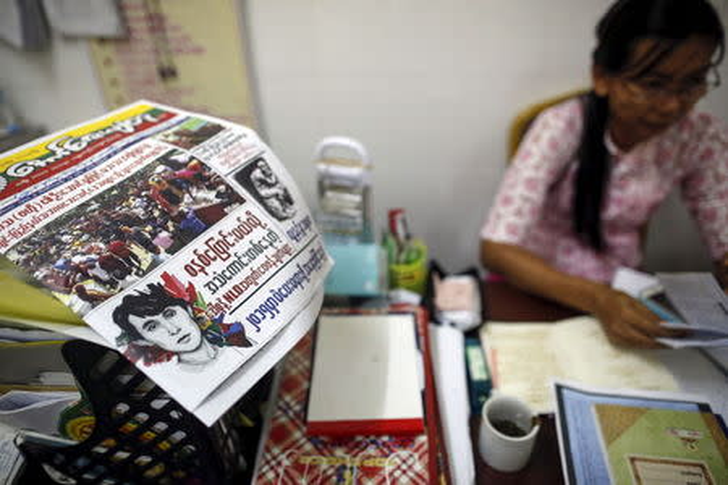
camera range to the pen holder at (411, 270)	31.6 inches
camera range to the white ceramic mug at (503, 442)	21.2 inches
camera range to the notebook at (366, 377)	23.7 inches
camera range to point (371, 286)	29.1 inches
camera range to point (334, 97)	39.9 inches
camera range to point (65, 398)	17.7 inches
